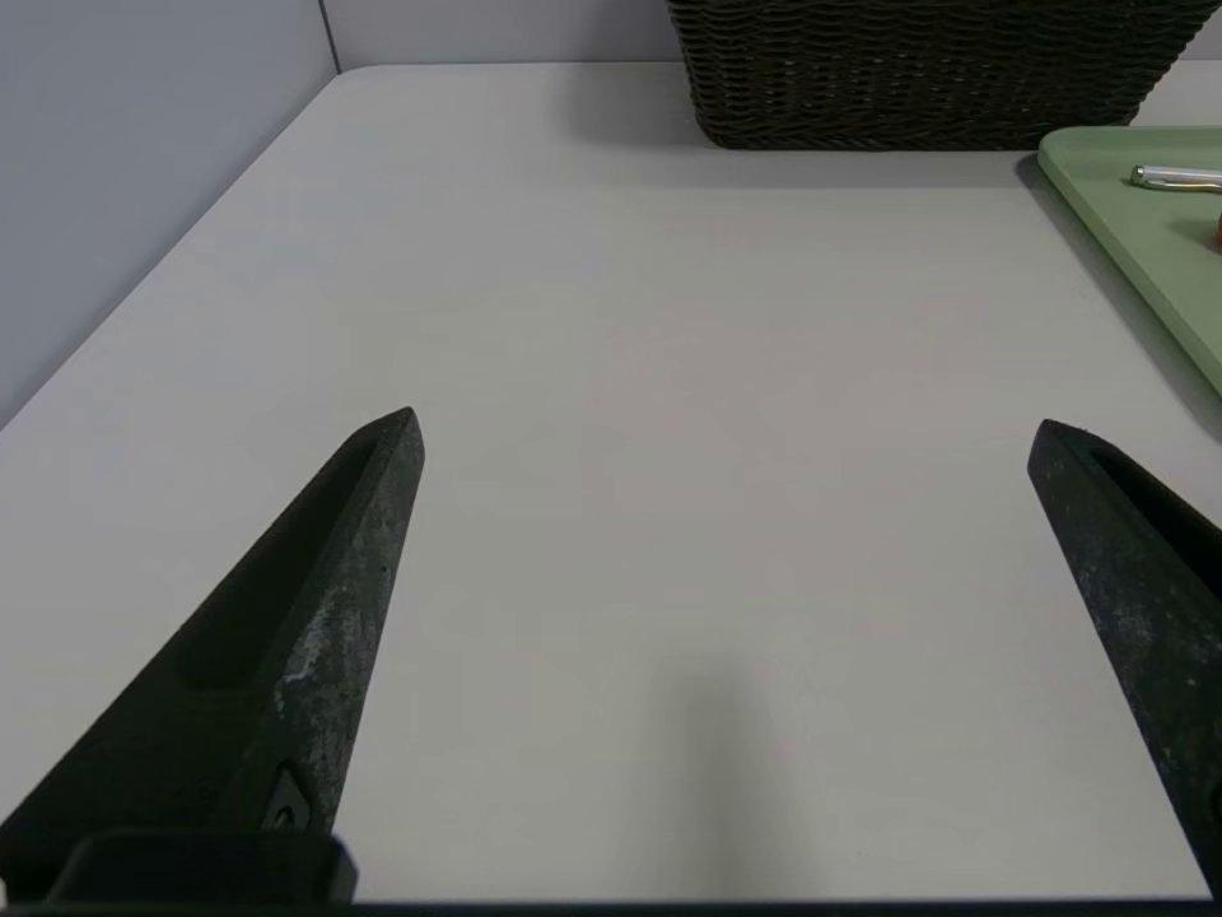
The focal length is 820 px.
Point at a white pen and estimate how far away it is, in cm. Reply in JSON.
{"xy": [1152, 176], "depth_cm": 40.1}
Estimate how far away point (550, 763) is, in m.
0.190
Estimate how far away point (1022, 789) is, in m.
0.183
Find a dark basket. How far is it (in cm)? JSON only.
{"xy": [824, 74], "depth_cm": 40.8}
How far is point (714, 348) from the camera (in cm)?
31.4
